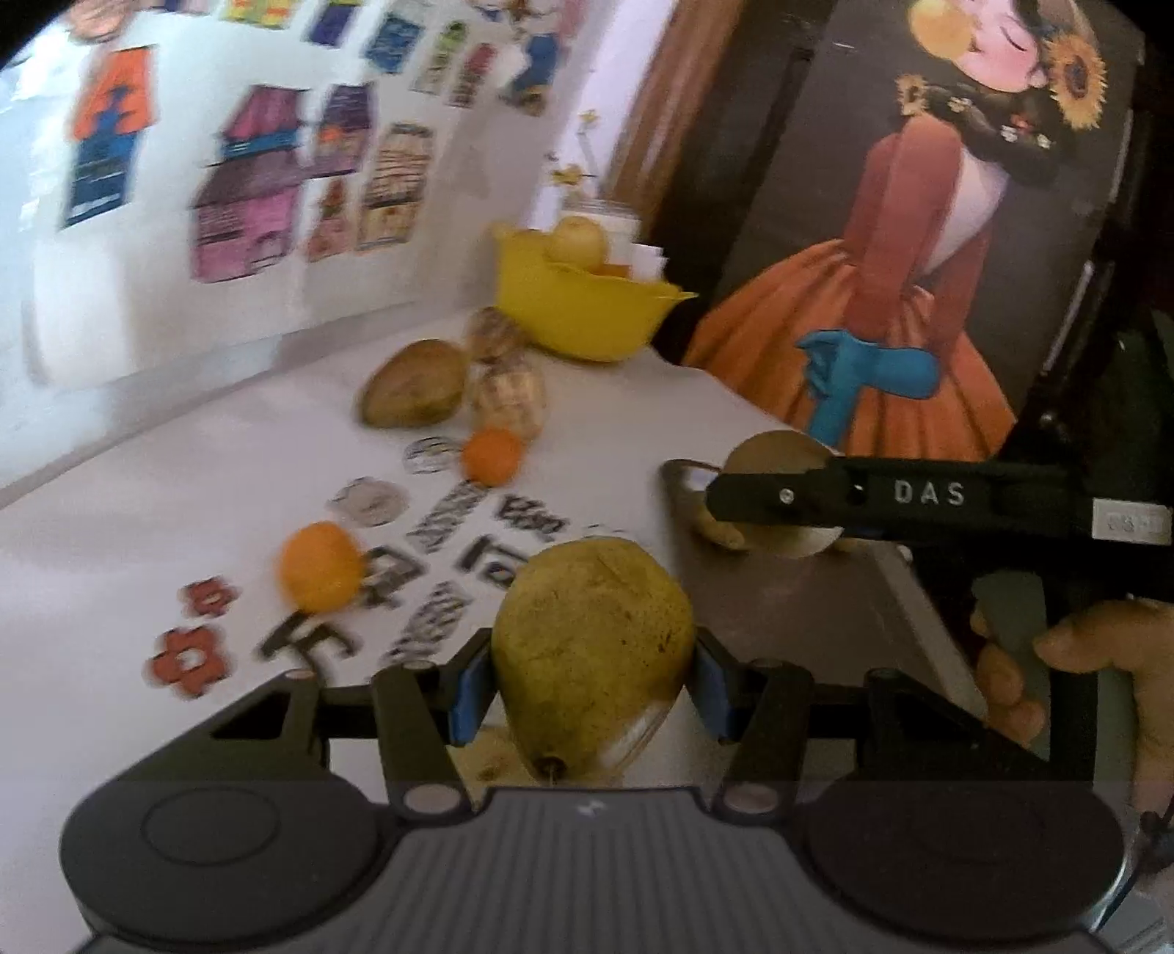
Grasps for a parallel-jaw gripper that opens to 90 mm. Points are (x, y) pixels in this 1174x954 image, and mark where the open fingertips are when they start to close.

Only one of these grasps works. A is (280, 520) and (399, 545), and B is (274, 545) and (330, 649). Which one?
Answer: B

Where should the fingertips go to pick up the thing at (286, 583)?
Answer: [[227, 588], [413, 588]]

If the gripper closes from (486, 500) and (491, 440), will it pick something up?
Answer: No

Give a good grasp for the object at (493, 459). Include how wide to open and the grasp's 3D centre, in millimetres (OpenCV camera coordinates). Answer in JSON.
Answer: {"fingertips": [[426, 451], [550, 478]], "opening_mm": 74, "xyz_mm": [-57, -25, 304]}

